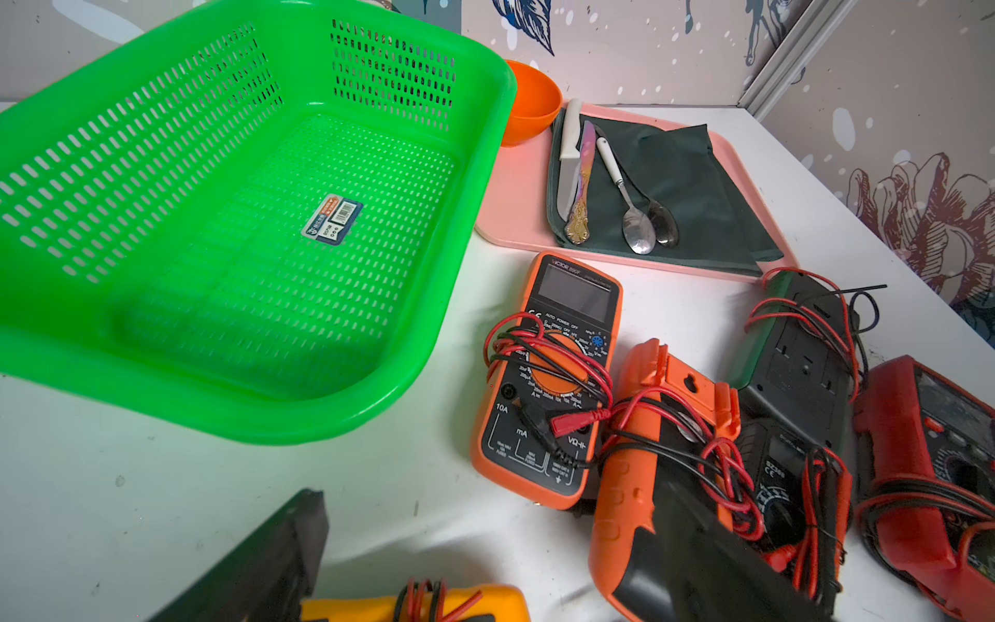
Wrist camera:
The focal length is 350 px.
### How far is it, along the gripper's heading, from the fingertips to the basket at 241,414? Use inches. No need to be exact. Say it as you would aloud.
two inches

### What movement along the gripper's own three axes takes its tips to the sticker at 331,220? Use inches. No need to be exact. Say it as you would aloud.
left six inches, up zero inches and forward ten inches

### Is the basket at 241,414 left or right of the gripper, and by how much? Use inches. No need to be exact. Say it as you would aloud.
left four inches

